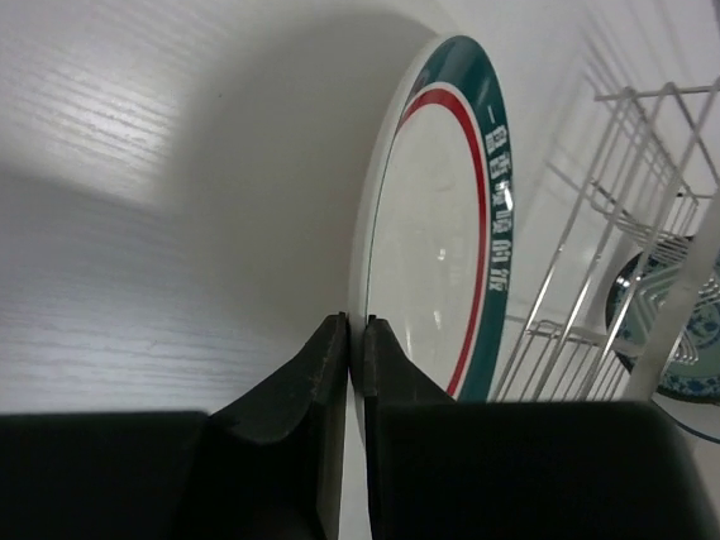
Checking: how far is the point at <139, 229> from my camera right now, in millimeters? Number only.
164
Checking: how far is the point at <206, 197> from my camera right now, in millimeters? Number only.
175
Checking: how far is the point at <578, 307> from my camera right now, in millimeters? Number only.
436
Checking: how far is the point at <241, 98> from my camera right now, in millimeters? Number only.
171
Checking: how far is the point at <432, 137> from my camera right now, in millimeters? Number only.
206
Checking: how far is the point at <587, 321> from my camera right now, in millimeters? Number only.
466
